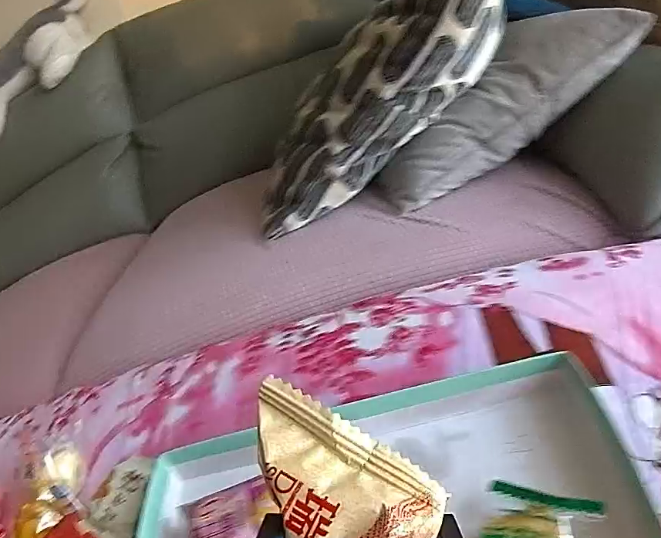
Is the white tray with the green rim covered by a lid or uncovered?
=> The tray is uncovered.
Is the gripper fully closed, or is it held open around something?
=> Held open around a gold packet.
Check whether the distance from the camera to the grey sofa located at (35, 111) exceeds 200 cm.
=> Nope
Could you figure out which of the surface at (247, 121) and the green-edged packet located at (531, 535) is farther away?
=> surface at (247, 121)
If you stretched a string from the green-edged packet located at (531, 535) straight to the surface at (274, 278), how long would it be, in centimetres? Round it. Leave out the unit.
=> 39
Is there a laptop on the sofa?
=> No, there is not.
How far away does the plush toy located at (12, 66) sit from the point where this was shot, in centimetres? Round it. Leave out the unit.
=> 98
